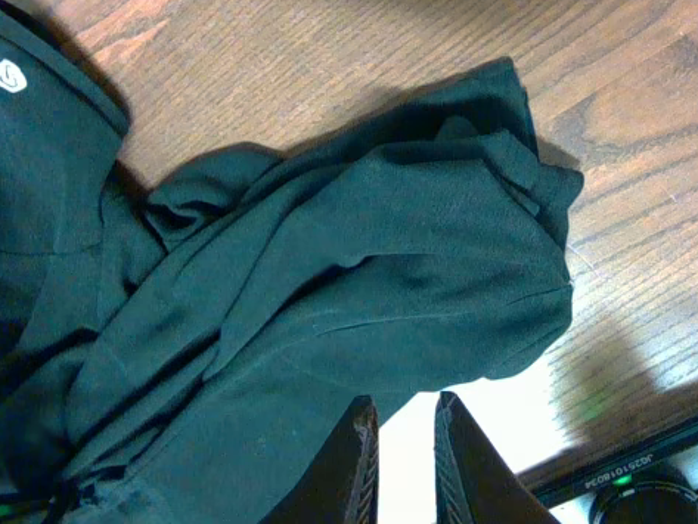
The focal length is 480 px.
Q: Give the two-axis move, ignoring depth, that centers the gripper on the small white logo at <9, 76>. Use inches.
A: 9.7 in to the left, then 2.0 in up
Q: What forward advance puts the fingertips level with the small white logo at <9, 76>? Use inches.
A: around 9.5 in
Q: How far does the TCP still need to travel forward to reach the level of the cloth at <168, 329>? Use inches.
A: around 7.7 in
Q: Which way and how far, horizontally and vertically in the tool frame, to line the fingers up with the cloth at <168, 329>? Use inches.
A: 6.2 in to the left, then 4.2 in down
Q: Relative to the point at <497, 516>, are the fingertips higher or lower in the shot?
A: higher
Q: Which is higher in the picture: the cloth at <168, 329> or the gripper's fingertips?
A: the cloth at <168, 329>
